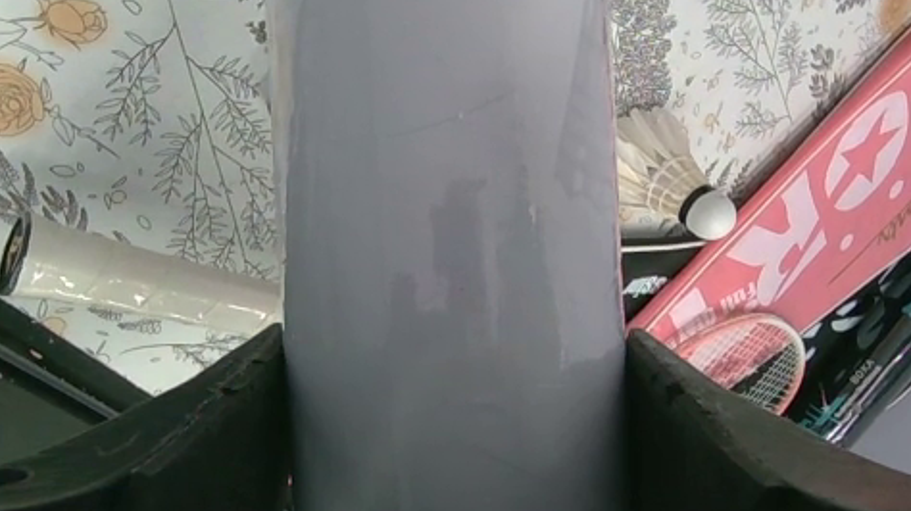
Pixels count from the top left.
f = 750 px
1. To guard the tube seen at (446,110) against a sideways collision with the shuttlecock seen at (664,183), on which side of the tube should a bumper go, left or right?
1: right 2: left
1
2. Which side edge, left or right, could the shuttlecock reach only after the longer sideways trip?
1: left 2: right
1
